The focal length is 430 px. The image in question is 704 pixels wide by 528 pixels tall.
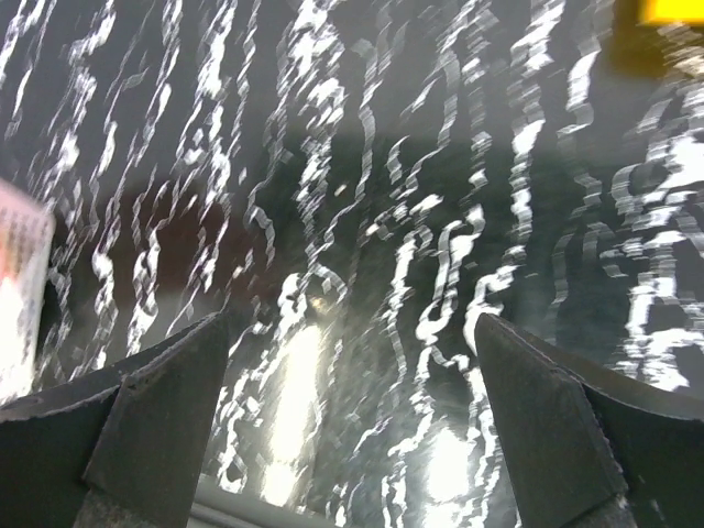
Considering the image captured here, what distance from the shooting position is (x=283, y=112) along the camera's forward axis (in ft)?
1.388

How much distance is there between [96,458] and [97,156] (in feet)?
1.598

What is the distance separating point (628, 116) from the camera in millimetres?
351

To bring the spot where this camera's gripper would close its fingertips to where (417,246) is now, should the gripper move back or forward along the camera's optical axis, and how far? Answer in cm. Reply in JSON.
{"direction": "forward", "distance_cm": 22.9}

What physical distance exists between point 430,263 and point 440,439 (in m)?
0.148

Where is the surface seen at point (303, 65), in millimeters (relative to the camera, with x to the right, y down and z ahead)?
(-53, -201, 424)

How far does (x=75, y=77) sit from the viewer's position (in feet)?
1.601

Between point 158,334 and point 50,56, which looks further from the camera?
point 50,56

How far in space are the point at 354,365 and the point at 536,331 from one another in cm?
15.5

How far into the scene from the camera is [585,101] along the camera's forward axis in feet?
1.181

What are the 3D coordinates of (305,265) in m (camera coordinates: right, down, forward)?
(-0.047, -0.003, 0.400)

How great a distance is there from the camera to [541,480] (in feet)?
0.324

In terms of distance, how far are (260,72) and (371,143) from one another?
14.3 cm

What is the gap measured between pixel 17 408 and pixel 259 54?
1.443ft

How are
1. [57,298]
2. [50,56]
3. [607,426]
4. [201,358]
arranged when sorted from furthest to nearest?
[50,56] > [57,298] > [201,358] > [607,426]

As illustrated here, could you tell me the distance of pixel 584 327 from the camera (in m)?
0.341

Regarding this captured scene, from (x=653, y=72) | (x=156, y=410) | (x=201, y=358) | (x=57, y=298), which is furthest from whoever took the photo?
(x=57, y=298)

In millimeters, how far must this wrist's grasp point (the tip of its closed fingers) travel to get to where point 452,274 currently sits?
236

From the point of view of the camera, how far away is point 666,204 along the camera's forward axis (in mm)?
338

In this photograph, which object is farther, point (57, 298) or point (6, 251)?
point (57, 298)

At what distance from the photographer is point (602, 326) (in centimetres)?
33.9

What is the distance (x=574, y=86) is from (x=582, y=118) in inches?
1.16

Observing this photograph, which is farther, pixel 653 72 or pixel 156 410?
pixel 653 72

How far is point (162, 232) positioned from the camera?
43.9 centimetres

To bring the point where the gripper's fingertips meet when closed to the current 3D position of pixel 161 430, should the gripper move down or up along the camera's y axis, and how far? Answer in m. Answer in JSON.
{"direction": "down", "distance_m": 0.018}

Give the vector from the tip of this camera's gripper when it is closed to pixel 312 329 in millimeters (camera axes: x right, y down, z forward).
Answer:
(-38, 36, 242)

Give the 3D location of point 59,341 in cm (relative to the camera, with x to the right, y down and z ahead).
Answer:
(-31.5, 7.7, 45.3)
